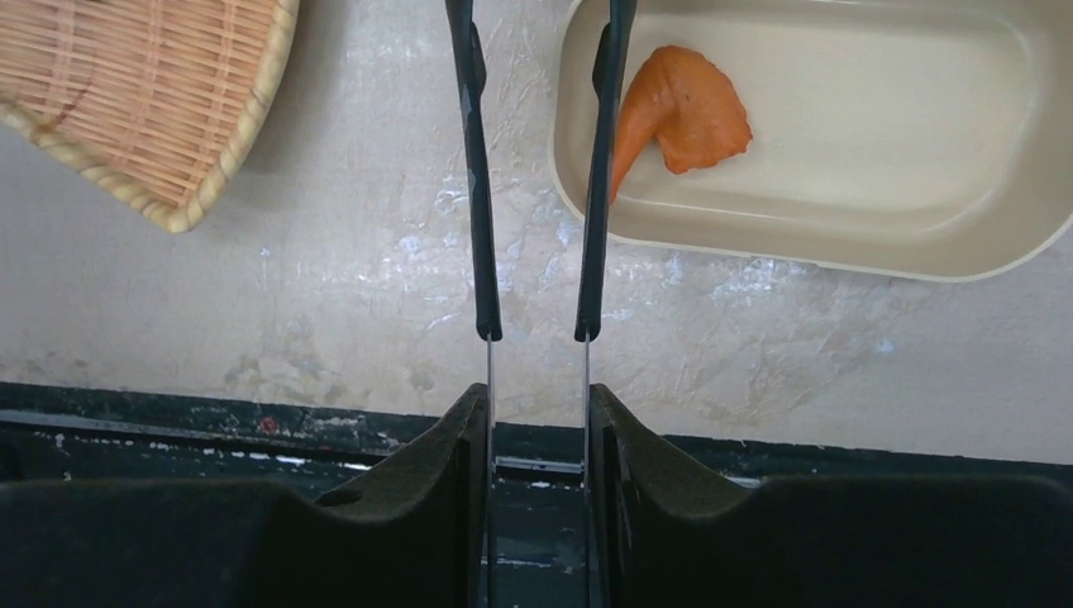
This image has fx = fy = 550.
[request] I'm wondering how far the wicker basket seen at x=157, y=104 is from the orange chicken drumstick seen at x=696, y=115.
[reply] approx. 23.8 cm
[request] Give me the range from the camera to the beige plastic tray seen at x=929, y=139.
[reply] approx. 22.5 cm
